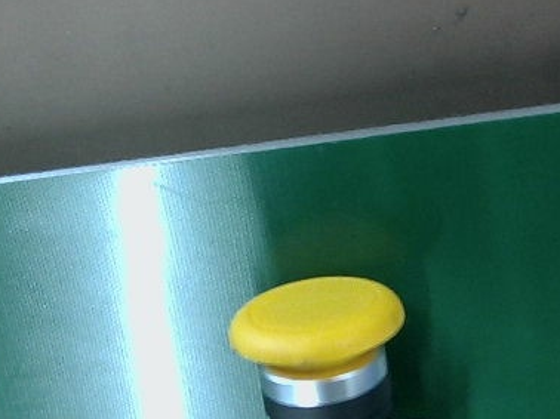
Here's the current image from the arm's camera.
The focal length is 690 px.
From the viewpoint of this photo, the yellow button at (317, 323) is 15.3 centimetres away.
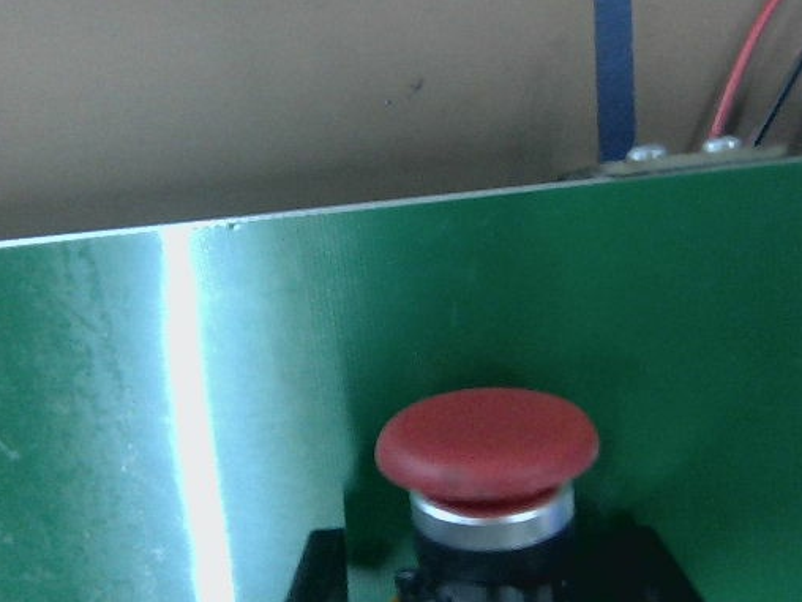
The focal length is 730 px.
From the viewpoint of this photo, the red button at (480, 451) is 13.0 centimetres away.
